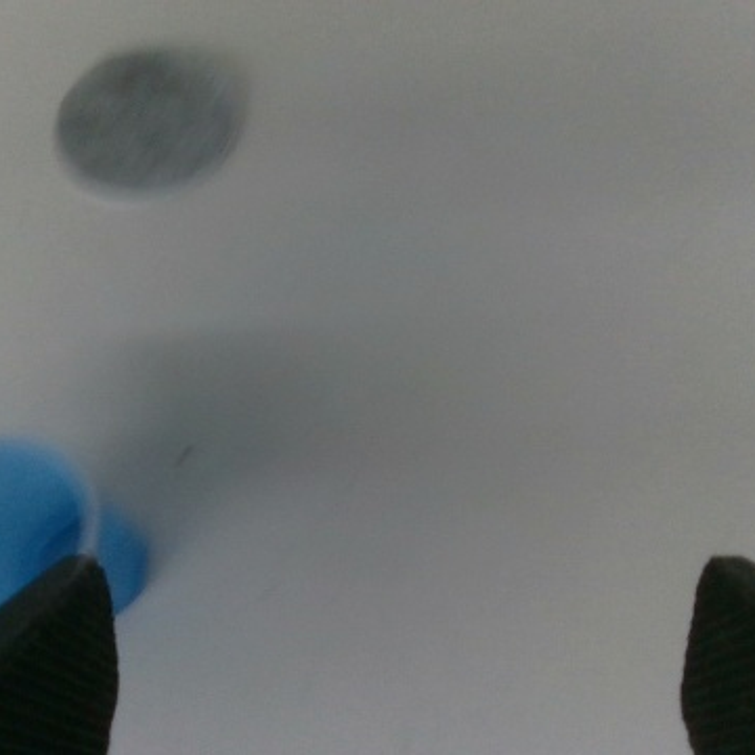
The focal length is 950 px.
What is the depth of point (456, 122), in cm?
43.6
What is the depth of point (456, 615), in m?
0.35
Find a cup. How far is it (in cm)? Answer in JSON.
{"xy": [3, 531], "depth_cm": 35.6}
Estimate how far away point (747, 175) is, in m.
0.40
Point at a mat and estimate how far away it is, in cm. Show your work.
Pixel: (149, 120)
Opposite edges: (57, 120), (244, 120)
Size in the image = 244 - 57 = 187 px
Actual size ~ 9.6 cm
Depth = focal length * actual size / size in the image = 950 * 9.6 / 187 = 48.8 cm
